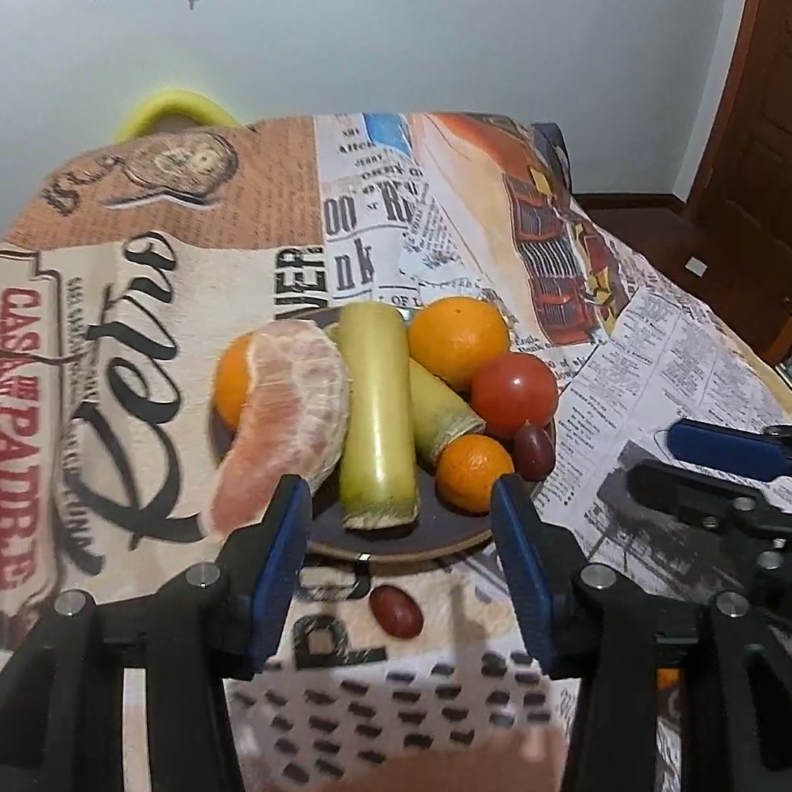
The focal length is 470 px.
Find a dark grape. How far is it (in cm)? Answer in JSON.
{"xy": [532, 450], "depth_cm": 22.3}
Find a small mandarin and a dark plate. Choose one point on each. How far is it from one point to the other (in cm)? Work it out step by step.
Small mandarin: pixel (471, 472), depth ≈ 20.7 cm
Dark plate: pixel (402, 539), depth ≈ 20.4 cm
Difference in the image plane ≈ 4.4 cm
Depth difference = 20.7 - 20.4 = 0.3 cm
Distance = √(difference in the image plane² + depth difference²) = √(4.4² + 0.3²) = 4.4 cm
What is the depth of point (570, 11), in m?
1.122
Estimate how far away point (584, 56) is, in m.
1.270
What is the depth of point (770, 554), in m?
0.091
